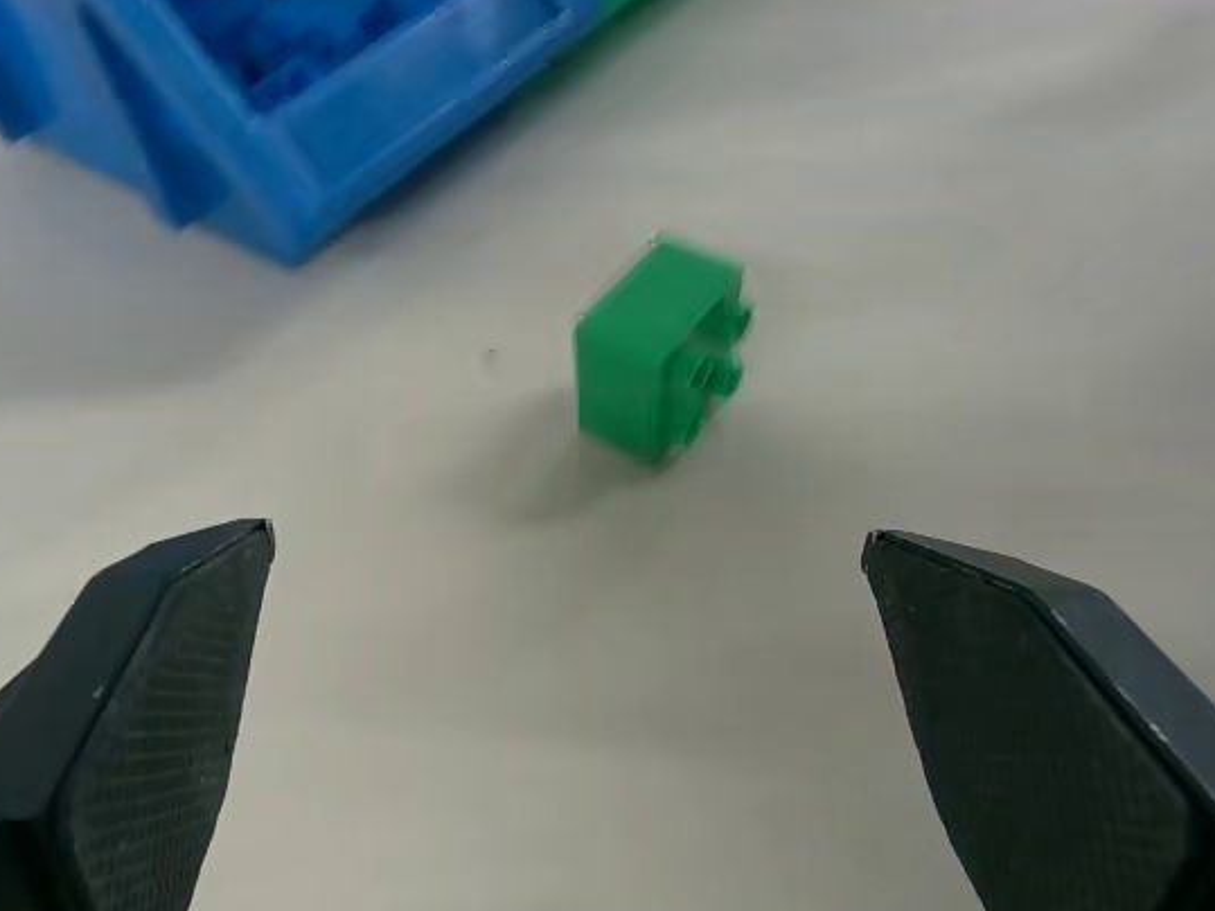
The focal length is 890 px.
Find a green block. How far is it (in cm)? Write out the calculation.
Pixel: (654, 343)
Edge pixels: (613, 446), (709, 254)
Size in pixels = √((709 - 613)² + (446 - 254)²) = 215 px
Real size ≈ 4.3 cm
Distance from the camera = focal length · real size / size in pixels = 890 · 4.3 / 215 = 17.8 cm
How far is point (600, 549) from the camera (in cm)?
17.2
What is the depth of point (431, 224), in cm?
24.6
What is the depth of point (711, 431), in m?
0.19
